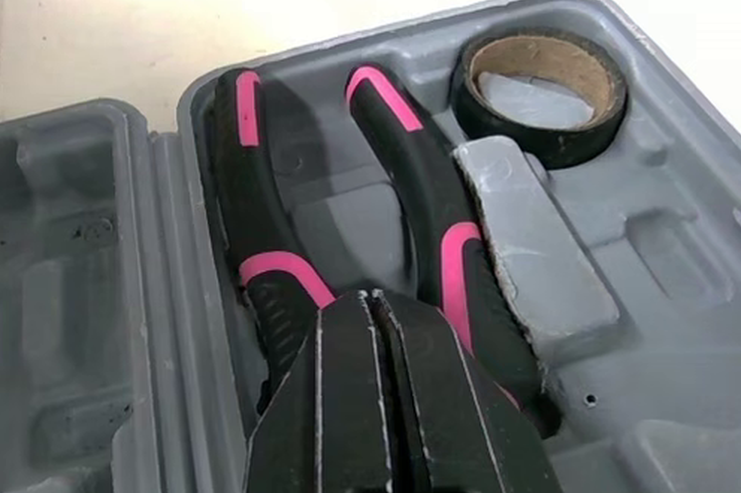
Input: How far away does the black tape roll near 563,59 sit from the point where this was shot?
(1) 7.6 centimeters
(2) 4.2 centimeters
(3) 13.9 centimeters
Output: (3) 13.9 centimeters
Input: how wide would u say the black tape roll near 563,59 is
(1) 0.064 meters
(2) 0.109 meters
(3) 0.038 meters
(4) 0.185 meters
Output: (3) 0.038 meters
